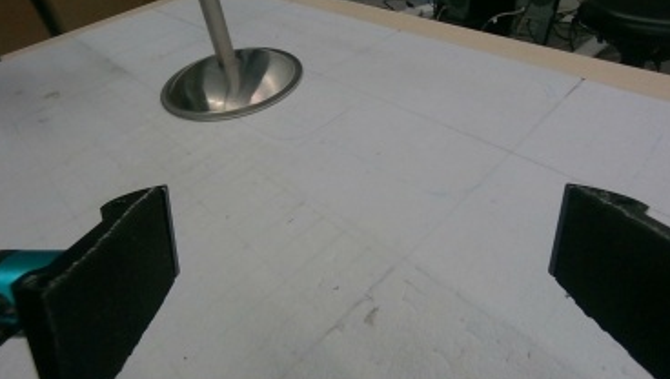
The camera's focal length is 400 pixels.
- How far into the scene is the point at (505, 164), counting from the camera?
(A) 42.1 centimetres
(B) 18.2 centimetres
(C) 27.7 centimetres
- C
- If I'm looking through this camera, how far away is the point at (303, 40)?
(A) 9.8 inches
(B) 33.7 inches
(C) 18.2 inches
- C
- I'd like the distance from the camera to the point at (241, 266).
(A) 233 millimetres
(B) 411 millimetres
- A
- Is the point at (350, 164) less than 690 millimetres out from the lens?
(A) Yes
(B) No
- A
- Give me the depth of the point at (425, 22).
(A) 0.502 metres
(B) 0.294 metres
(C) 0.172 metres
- A
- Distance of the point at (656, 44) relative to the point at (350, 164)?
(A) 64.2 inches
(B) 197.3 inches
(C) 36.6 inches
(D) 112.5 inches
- C
